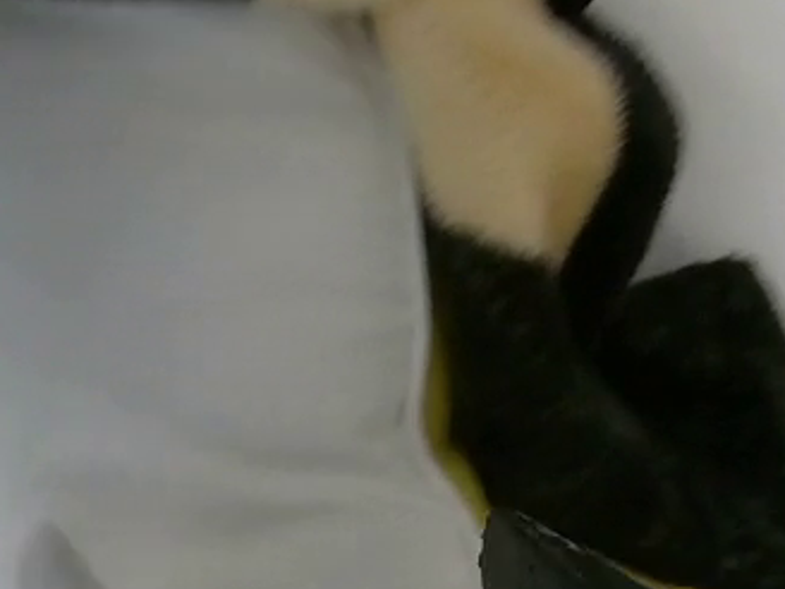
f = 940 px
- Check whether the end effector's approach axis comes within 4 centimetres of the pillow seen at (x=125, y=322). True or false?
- True.
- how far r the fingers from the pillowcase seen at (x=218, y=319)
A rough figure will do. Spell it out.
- Four centimetres.
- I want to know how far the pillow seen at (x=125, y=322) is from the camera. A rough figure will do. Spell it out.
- Seventeen centimetres.
